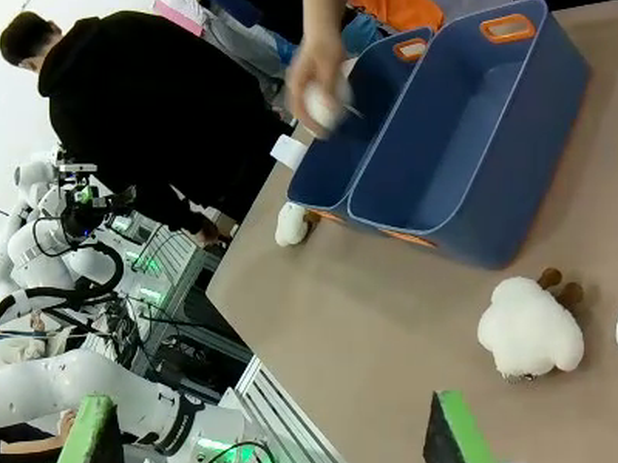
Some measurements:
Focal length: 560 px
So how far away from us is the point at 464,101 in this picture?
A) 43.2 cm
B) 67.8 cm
B
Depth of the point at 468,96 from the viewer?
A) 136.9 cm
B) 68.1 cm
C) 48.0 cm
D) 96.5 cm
B
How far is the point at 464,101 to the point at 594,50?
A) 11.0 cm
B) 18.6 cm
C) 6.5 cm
B
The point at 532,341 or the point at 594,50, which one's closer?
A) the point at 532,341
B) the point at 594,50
A
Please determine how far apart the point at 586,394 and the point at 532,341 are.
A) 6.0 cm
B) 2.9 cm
A
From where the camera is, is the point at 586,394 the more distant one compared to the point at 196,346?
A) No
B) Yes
A
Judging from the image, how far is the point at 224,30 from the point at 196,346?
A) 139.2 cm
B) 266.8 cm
B
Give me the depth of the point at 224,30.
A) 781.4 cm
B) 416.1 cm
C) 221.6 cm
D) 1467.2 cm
B
